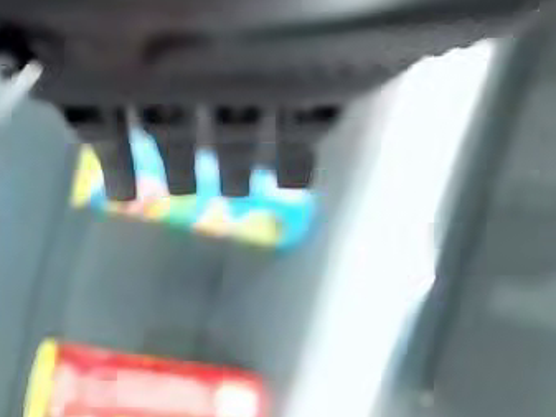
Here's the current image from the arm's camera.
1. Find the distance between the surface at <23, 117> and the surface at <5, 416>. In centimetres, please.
33.2 cm
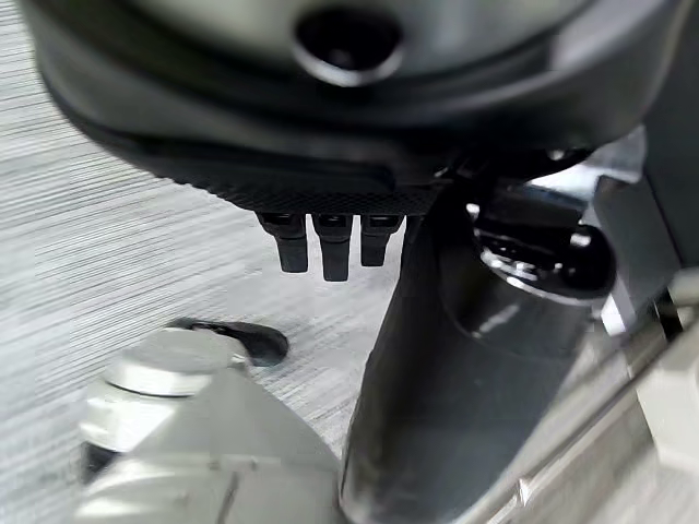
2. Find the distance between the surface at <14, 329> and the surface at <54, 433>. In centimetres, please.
16.1 cm
